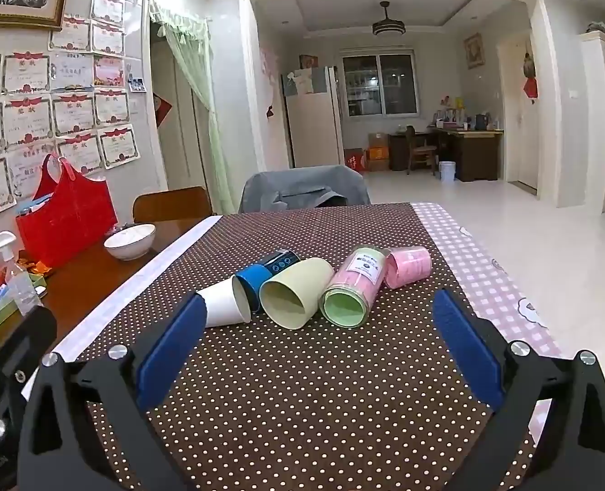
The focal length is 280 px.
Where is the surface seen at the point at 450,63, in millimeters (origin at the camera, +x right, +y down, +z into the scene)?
(2674, -3249, 3780)

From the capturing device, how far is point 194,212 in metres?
1.092

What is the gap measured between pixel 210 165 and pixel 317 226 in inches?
79.91

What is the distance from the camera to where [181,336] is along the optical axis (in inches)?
3.62

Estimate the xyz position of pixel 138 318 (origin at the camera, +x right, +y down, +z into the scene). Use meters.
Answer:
(-0.291, 0.138, 0.429)

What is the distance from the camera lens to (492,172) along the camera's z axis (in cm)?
325.6

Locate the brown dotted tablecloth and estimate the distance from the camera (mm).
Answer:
[318, 387], 288 mm

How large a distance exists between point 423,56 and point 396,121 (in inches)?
54.94

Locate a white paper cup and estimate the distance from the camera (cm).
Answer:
(223,306), 37.4 cm

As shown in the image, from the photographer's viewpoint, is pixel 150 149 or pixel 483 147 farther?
pixel 483 147

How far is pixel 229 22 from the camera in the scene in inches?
75.58

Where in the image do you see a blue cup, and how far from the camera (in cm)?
(264, 271), 42.4 cm

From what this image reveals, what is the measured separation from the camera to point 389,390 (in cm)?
26.5

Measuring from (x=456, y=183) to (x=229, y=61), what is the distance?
3198 mm

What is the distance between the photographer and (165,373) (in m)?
0.079

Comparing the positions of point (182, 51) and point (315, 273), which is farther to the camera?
point (182, 51)

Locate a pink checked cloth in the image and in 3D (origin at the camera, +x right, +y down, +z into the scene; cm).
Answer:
(491,287), at (30.2, 7.6, 37.6)

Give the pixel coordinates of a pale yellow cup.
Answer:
(296, 292)

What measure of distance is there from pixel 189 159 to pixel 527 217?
3.292 m

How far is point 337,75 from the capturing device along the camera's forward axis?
4.260 meters

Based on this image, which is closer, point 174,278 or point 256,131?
point 174,278

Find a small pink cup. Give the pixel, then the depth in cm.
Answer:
(408, 266), 40.5 cm

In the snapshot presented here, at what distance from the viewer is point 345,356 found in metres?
0.325
